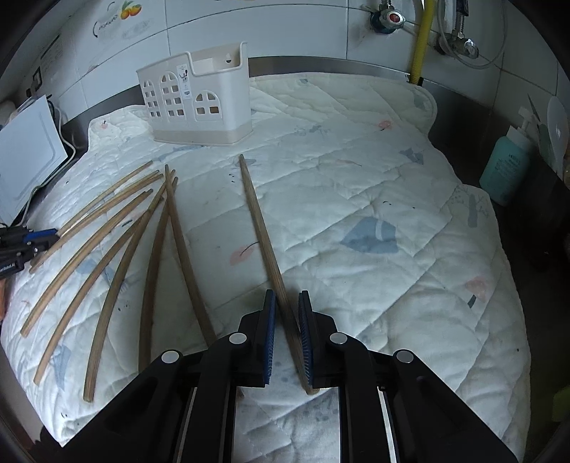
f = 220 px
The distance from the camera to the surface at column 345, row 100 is twenty-nine centimetres.
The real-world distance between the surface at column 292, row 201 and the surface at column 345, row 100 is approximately twenty-four centimetres.
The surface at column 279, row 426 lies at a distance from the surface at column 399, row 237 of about fifteen centimetres.
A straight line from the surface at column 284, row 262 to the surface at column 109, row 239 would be seventeen centimetres long.
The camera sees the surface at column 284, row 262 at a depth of fifteen centimetres.
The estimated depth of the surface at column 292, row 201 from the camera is nineteen centimetres.
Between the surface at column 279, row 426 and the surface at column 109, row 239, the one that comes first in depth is the surface at column 279, row 426.
